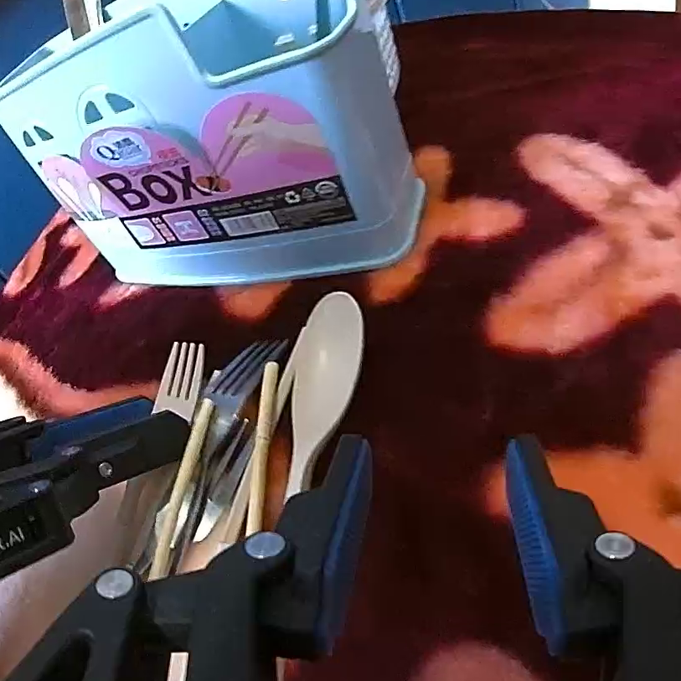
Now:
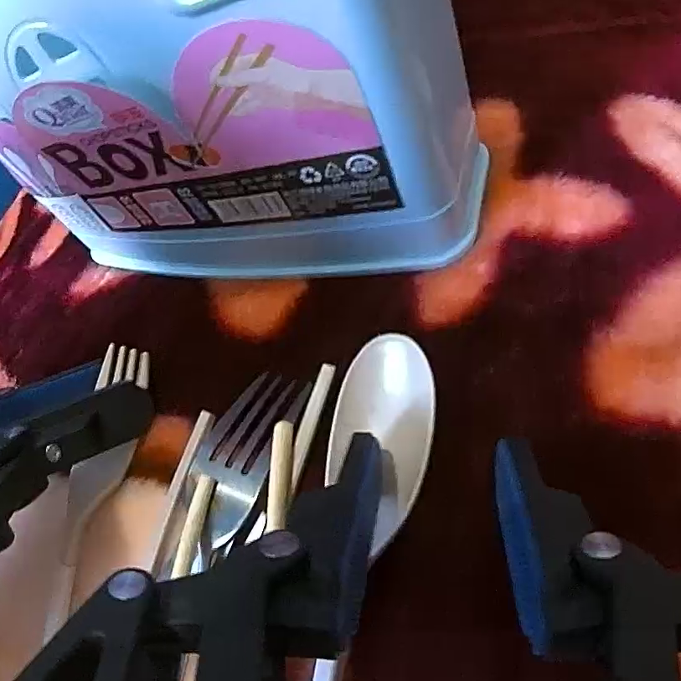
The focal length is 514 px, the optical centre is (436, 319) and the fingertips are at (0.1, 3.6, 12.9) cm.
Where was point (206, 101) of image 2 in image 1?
[223, 145]
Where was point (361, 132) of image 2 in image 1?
[325, 165]
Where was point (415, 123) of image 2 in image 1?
[362, 163]
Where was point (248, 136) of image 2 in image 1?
[250, 169]
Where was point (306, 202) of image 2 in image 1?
[290, 217]
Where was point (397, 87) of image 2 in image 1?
[347, 139]
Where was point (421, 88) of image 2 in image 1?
[364, 141]
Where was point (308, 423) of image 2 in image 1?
[288, 375]
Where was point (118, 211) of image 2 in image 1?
[148, 230]
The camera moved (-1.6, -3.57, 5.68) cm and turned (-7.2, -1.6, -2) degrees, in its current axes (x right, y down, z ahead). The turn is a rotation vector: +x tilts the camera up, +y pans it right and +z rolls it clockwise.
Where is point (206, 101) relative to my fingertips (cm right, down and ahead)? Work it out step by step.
In image 1: (223, 145)
Lens distortion: significant, but it mostly cancels in the depth
Without the rotation = (223, 145) rotated by (7.2, 1.6, 2) degrees = (236, 64)
Shift in y = 64 − 101 = -37 px
Pixels from centre = 64 − 319 = -255 px
Depth = (focal length × move down − pixels from centre × move ahead) / shift = (514 × (-3.57) − (-255) × 5.68) / (-37) = (-1834.98 − (-1448.4)) / (-37) = -386.58 / (-37) = 10.4 cm
Right of the camera ≈ -5.4 cm
Down from the camera ≈ -5.1 cm
Offset = (right, down, depth) − fingertips = (-5.4, -5.1, 10.4) − (0.1, 3.6, 12.9) = (-5.5, -8.7, -2.5) cm
Between the fingers? no
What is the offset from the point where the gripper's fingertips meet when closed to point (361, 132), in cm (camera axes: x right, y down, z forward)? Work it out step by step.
In image 1: (325, 165)
Lens distortion: small
Without the rotation = (325, 165) rotated by (7.2, 1.6, 2) degrees = (342, 89)
Shift in y = 89 − 132 = -43 px
Pixels from centre = 89 − 319 = -230 px
Depth = (focal length × move down − pixels from centre × move ahead) / shift = (514 × (-3.57) − (-230) × 5.68) / (-43) = (-1834.98 − (-1306.4)) / (-43) = -528.58 / (-43) = 12.3 cm
Right of the camera ≈ -1.9 cm
Down from the camera ≈ -4.8 cm
Offset = (right, down, depth) − fingertips = (-1.9, -4.8, 12.3) − (0.1, 3.6, 12.9) = (-2.0, -8.4, -0.6) cm
Between the fingers? no
